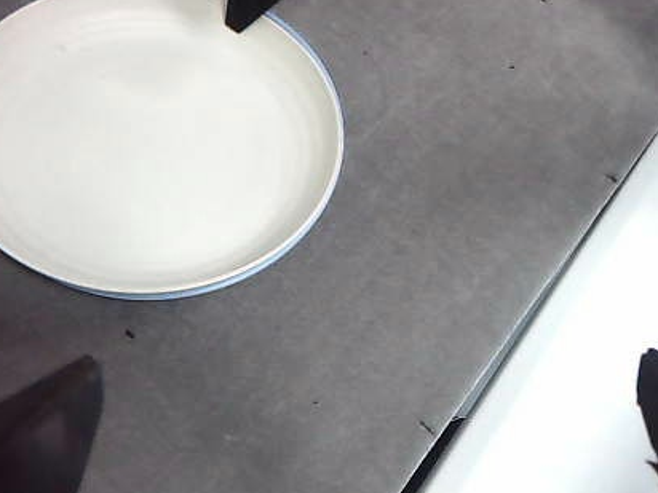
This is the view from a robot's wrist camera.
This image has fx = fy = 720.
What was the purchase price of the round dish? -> The photo cannot show its price.
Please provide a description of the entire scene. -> A round, off-white dish with a blue outer edge rests on a grey surface marked with a few small dark specks. A bright white area lies beyond the diagonal edge of the grey surface at the lower right. Dark shapes, some of which may be parts of a gripper, intrude at the edges of the view.
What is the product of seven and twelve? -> Eighty-four.
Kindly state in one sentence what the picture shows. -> The picture shows an empty, off-white round dish with a blue outer edge on a grey surface, with dark objects at the edges of the frame.
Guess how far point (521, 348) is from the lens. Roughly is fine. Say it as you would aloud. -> forty-one centimetres
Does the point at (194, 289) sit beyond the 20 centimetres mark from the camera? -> yes
